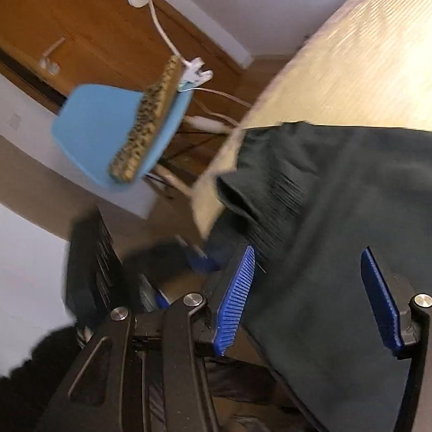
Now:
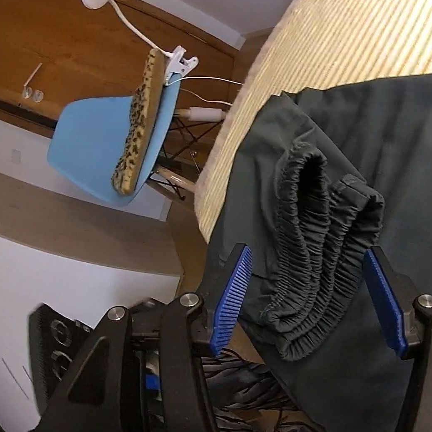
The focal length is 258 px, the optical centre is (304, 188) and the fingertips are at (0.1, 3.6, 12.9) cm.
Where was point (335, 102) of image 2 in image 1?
[322, 137]
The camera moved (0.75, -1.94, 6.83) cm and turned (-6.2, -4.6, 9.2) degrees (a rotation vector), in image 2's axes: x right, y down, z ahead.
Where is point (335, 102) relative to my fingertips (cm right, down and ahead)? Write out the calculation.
In image 1: (322, 137)
Lens distortion: small
Corrected for the turn = (322, 137) rotated by (6.2, 4.6, -9.2) degrees = (333, 103)
Shift in x = 333 - 335 = -2 px, too small to triangulate
Depth ≈ 19.8 cm
Right of the camera ≈ 2.5 cm
Down from the camera ≈ -6.9 cm
From the fingertips = (right, down, depth) - fingertips = (2.5, -6.9, 19.8) - (0.1, 3.6, 12.9) = (2.4, -10.5, 6.9) cm
Between the fingers? no
